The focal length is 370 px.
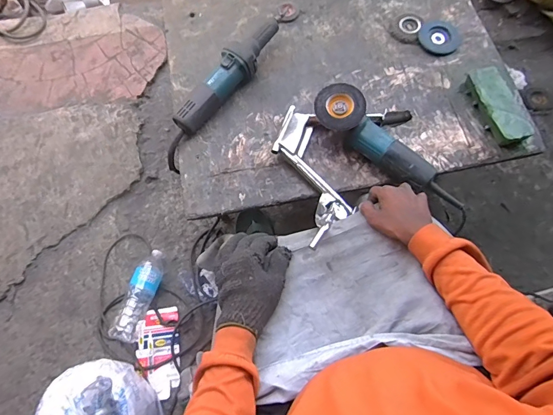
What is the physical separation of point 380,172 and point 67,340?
3.229 feet

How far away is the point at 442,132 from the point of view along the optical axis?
83.1cm

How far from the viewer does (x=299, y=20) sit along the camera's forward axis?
92.8 cm

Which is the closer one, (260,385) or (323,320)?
(260,385)

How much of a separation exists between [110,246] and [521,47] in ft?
5.140

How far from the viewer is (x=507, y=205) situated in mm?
1170

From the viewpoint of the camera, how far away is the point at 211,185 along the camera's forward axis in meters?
0.779

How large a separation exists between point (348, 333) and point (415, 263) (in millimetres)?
152

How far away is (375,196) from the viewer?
0.660m

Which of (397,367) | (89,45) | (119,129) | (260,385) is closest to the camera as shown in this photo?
(397,367)

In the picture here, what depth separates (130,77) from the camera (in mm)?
1331

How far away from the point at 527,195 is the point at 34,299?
1.536 m

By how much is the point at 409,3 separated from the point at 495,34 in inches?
24.21

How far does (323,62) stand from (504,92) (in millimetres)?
396

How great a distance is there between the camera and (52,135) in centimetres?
125.4

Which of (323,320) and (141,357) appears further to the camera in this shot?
(141,357)

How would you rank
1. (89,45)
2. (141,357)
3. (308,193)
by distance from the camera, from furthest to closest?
(89,45) → (141,357) → (308,193)

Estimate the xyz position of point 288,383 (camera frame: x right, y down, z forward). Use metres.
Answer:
(0.015, 0.234, 0.510)

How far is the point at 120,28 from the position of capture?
1.412m

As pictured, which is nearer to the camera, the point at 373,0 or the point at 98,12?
the point at 373,0

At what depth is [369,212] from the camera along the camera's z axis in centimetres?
64.2

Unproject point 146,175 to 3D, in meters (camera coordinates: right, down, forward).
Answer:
(-0.434, -0.108, 1.224)

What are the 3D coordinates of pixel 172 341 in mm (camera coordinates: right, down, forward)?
(-290, 369, 1042)
